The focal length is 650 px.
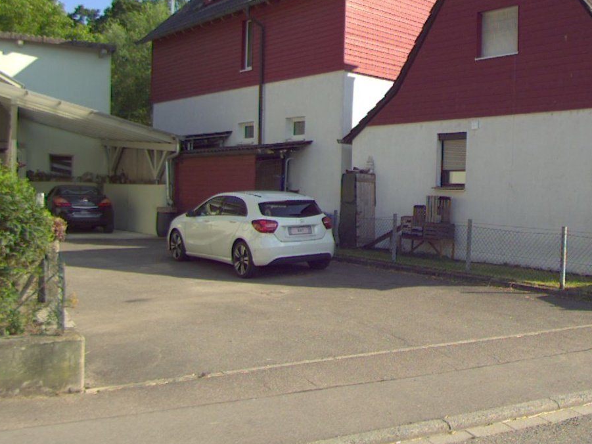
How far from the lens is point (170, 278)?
1285cm

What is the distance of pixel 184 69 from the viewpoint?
21975 mm

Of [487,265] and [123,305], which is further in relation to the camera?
[487,265]

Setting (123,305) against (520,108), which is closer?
(123,305)

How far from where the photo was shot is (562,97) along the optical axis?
34.5 feet

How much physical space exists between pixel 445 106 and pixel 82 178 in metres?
15.4

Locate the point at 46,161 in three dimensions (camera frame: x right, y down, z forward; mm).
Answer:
(-8399, -2046, 24220)

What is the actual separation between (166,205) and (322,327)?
39.5ft

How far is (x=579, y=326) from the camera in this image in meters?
7.54

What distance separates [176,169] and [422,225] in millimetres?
9315

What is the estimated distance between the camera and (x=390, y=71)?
16600mm

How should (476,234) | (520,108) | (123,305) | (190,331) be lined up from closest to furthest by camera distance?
(190,331) < (123,305) < (520,108) < (476,234)

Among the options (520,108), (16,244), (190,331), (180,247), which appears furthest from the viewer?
(180,247)

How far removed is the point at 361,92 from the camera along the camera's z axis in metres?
16.2

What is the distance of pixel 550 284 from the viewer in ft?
33.5

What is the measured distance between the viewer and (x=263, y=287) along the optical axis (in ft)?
38.2

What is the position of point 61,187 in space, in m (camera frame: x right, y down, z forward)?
(-7.77, -1.15, 23.79)

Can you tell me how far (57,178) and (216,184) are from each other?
11.7 metres

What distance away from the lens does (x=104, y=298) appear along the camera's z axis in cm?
1071

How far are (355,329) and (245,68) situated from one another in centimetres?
1299

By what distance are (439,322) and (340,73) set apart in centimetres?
893

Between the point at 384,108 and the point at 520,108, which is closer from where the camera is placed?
the point at 520,108

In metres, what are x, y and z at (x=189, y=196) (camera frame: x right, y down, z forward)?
(-2.90, -0.70, 19.04)
